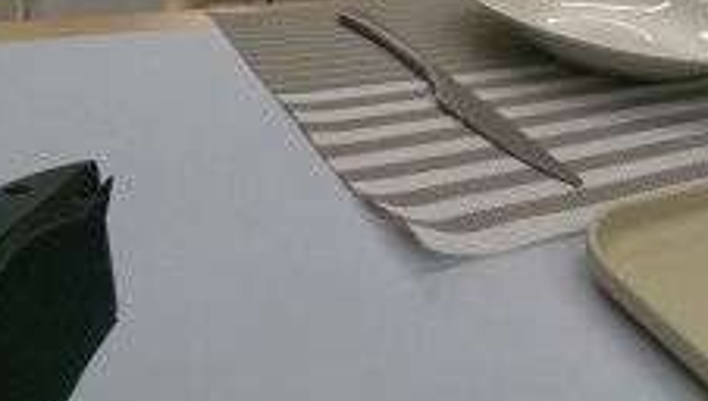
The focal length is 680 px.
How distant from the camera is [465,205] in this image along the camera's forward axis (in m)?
0.273

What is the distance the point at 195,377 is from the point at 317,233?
0.076 m

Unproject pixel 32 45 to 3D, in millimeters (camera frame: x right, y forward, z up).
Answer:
(-181, 385, 88)

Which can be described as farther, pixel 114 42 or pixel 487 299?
pixel 114 42

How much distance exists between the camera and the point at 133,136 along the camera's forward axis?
303 millimetres

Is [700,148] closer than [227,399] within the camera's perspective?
No

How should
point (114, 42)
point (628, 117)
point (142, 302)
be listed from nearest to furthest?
point (142, 302) → point (628, 117) → point (114, 42)

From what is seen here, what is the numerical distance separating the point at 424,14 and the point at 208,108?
0.210 m

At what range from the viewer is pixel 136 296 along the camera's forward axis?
0.711 feet

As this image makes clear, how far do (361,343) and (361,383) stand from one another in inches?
0.61

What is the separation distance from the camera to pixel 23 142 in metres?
0.293

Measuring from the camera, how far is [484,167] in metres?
0.300

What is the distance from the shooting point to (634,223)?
0.256 metres

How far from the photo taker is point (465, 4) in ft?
1.661

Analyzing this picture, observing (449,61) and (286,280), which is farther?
(449,61)

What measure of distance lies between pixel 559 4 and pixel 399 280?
31.9cm

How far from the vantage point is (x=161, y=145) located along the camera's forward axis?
29.7cm

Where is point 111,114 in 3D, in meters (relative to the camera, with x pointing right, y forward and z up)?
(-0.113, 0.319, 0.040)

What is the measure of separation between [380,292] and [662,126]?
0.675ft

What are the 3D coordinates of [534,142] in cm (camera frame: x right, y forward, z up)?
(8.5, 32.0, 2.8)

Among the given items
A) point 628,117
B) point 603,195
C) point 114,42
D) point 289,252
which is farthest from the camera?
point 114,42

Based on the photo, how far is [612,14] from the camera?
1.565 feet
